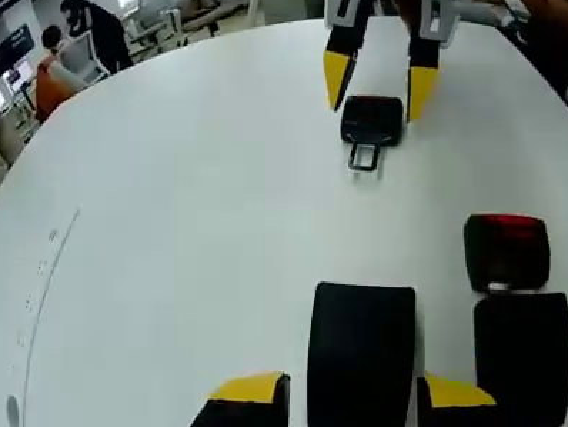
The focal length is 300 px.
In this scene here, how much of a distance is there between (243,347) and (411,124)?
22.9 cm

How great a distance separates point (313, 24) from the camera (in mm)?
495

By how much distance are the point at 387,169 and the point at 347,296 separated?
122mm

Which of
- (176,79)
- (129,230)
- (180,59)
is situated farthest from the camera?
(180,59)

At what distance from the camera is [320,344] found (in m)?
0.13

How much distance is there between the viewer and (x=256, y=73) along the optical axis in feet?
1.26

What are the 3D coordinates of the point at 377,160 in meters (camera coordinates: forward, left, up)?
(0.227, -0.072, 0.042)

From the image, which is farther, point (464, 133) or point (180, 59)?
point (180, 59)

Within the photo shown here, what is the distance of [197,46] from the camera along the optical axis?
0.58 meters

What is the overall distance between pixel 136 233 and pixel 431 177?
252 millimetres

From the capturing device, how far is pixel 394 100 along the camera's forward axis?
238mm

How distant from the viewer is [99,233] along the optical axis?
0.877 ft

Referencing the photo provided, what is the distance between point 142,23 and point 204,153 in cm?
367.6

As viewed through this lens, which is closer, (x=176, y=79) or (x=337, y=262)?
(x=337, y=262)

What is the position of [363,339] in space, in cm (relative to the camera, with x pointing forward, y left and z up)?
(12.6, -3.5, -5.7)

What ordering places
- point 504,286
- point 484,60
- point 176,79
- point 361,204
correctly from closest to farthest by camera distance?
point 504,286, point 361,204, point 484,60, point 176,79

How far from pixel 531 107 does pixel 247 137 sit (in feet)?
1.02

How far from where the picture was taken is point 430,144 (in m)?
0.23

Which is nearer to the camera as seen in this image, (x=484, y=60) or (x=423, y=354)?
(x=423, y=354)

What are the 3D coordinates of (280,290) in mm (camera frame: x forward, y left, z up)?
(185, 3, -48)

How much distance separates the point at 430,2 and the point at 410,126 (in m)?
0.12

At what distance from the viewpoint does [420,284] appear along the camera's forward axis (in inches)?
6.42

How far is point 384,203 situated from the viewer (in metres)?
0.20
